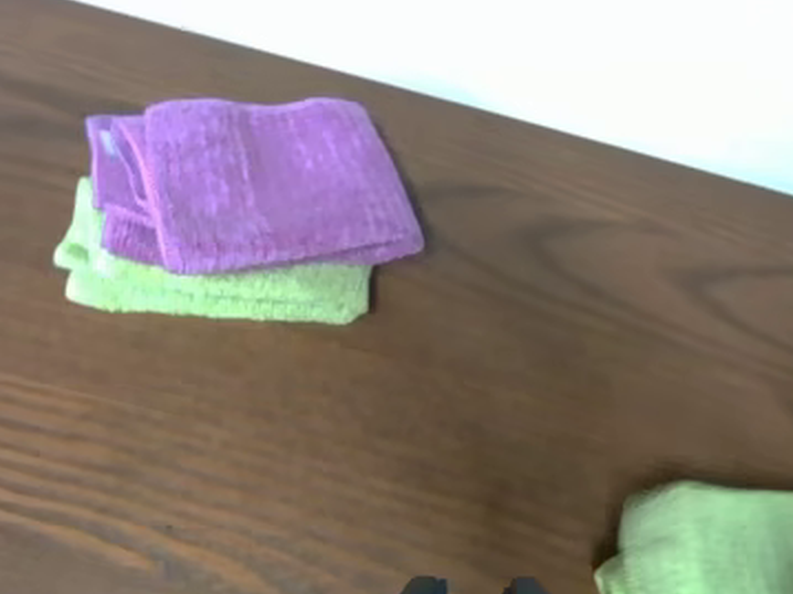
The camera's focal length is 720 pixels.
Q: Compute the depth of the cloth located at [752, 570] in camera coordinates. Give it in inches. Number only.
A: 14.6
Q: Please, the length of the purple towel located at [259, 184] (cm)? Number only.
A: 15.1
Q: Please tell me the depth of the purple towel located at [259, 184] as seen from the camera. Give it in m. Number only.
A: 0.367
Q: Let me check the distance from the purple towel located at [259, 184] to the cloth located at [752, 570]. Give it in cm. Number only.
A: 32.3
